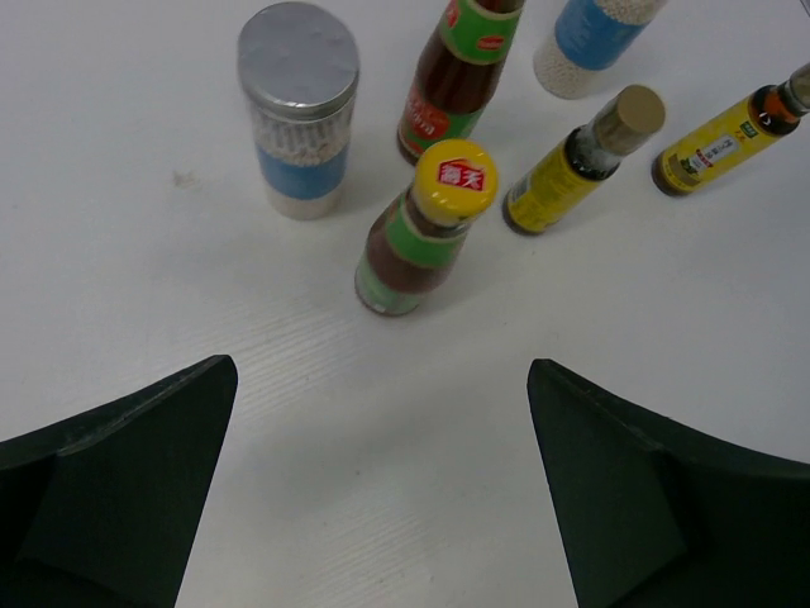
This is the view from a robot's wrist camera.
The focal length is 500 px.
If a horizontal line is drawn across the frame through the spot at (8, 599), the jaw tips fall above it.
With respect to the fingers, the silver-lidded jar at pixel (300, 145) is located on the left.
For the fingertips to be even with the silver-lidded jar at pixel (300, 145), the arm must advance 15 centimeters.
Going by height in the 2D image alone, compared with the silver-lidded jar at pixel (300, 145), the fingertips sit lower.
